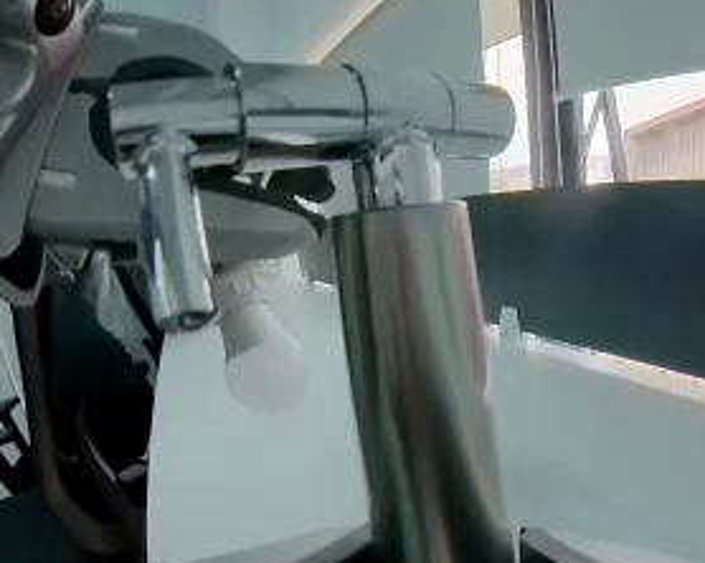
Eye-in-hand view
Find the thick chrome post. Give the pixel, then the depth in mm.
(429, 442), 67 millimetres

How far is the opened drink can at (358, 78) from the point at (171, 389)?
I can't find the opened drink can in this picture.

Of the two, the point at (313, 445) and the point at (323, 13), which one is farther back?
The point at (323, 13).

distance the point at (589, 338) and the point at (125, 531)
1131 millimetres.

